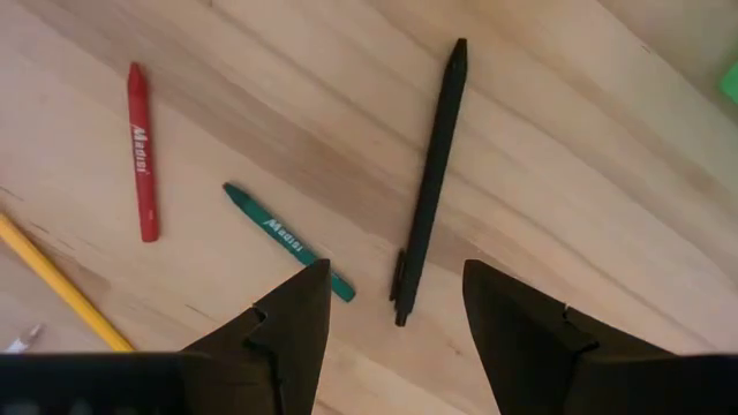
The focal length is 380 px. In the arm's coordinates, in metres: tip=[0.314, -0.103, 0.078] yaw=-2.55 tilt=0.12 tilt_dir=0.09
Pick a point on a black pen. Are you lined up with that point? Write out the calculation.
Black pen: at (432, 173)
Where the gripper would land: (404, 198)
Offset right in the image ~ 0.014 m
Offset up in the image ~ 0.014 m
Image right, in the arm's axes = (cos(yaw), sin(yaw)) = (cos(-2.55), sin(-2.55)) = (-0.830, -0.558)
Image up, in the arm's axes = (-sin(yaw), cos(yaw)) = (0.558, -0.830)
Move = offset right * image right + offset up * image up = 0.014 * (-0.830, -0.558) + 0.014 * (0.558, -0.830) = (-0.004, -0.019) m
New position = tip + move = (0.314, -0.103) + (-0.004, -0.019) = (0.310, -0.122) m
Distance to move = sqrt((-0.004)**2 + (-0.019)**2) = 0.019 m
Lined up (within 0.02 m)? 0.019 < 0.02, so yes
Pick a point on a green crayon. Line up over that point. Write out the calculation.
Green crayon: at (290, 241)
Where the gripper would land: (404, 198)
Offset right in the image ~ -0.058 m
Offset up in the image ~ -0.024 m
Image right, in the arm's axes = (cos(yaw), sin(yaw)) = (cos(-2.55), sin(-2.55)) = (-0.830, -0.558)
Image up, in the arm's axes = (-sin(yaw), cos(yaw)) = (0.558, -0.830)
Move = offset right * image right + offset up * image up = -0.058 * (-0.830, -0.558) + (-0.024) * (0.558, -0.830) = (0.035, 0.052) m
New position = tip + move = (0.314, -0.103) + (0.035, 0.052) = (0.349, -0.051) m
Distance to move = sqrt(0.035**2 + 0.052**2) = 0.063 m
Lined up already (within 0.02 m)? 0.063 >= 0.02, so no
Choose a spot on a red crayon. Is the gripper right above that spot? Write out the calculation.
Red crayon: at (142, 151)
Where the gripper would land: (404, 198)
Offset right in the image ~ -0.130 m
Offset up in the image ~ 0.023 m
Image right, in the arm's axes = (cos(yaw), sin(yaw)) = (cos(-2.55), sin(-2.55)) = (-0.830, -0.558)
Image up, in the arm's axes = (-sin(yaw), cos(yaw)) = (0.558, -0.830)
Move = offset right * image right + offset up * image up = -0.130 * (-0.830, -0.558) + 0.023 * (0.558, -0.830) = (0.121, 0.053) m
New position = tip + move = (0.314, -0.103) + (0.121, 0.053) = (0.435, -0.050) m
Distance to move = sqrt(0.121**2 + 0.053**2) = 0.132 m
Lined up (within 0.02 m)? 0.132 >= 0.02, so no
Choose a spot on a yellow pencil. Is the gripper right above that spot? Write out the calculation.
Yellow pencil: at (58, 283)
Where the gripper would land: (404, 198)
Offset right in the image ~ -0.194 m
Offset up in the image ~ -0.052 m
Image right, in the arm's axes = (cos(yaw), sin(yaw)) = (cos(-2.55), sin(-2.55)) = (-0.830, -0.558)
Image up, in the arm's axes = (-sin(yaw), cos(yaw)) = (0.558, -0.830)
Move = offset right * image right + offset up * image up = -0.194 * (-0.830, -0.558) + (-0.052) * (0.558, -0.830) = (0.132, 0.151) m
New position = tip + move = (0.314, -0.103) + (0.132, 0.151) = (0.446, 0.048) m
Distance to move = sqrt(0.132**2 + 0.151**2) = 0.201 m
Lined up (within 0.02 m)? 0.201 >= 0.02, so no
